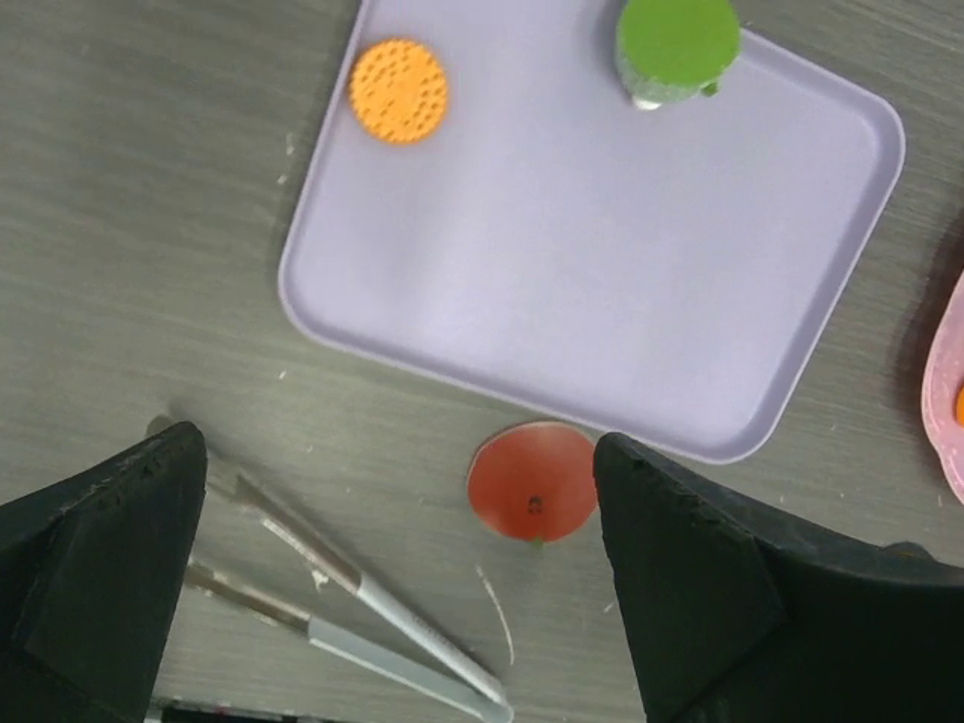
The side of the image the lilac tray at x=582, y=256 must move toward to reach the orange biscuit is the left.
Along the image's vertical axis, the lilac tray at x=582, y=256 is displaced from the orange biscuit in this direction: down.
